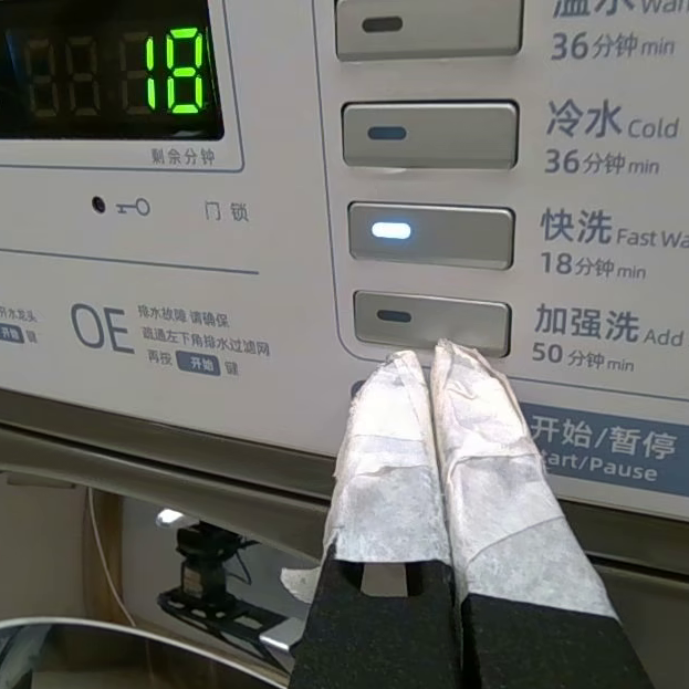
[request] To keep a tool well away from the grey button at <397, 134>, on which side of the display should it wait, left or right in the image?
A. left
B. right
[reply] A
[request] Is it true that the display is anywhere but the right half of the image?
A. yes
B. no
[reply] A
